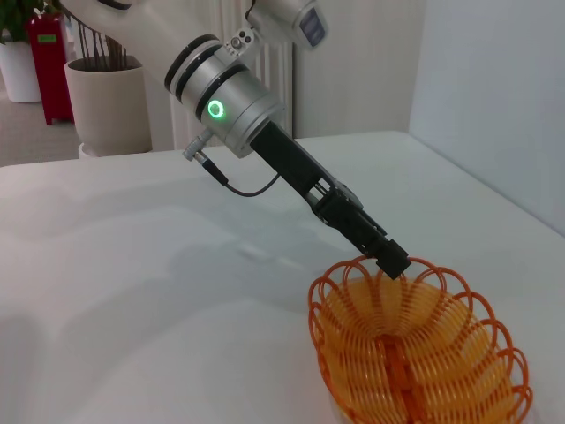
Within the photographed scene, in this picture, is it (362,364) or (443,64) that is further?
(443,64)

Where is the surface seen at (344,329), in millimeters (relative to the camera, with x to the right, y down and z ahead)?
(42, 86, 392)

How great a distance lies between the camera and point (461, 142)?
708mm

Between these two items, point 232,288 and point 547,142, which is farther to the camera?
point 547,142

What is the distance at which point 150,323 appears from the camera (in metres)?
0.423

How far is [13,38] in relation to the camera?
8.821 ft

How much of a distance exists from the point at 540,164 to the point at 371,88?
23.48 inches

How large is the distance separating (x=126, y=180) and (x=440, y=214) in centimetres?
37.8

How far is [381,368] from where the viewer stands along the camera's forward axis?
369mm

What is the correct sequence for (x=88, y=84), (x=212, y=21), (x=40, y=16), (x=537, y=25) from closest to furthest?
(x=537, y=25) → (x=212, y=21) → (x=88, y=84) → (x=40, y=16)

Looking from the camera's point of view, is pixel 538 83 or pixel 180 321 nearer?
pixel 180 321

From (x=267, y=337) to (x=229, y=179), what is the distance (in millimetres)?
302

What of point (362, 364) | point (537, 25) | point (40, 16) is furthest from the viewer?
point (40, 16)

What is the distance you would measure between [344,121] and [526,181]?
74.4 cm

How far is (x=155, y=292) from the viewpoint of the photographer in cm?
45.9

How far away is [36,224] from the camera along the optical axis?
566 millimetres

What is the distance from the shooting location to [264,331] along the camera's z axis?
415 millimetres

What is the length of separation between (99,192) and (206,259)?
208 mm

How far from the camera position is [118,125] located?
1.985 m

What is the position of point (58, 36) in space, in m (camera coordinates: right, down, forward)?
(-1.096, -0.845, 2.584)

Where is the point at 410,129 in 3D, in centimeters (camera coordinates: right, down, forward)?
(19.2, -13.0, 83.5)

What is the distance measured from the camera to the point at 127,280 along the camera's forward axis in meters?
0.477

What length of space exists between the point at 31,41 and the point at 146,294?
252.3cm
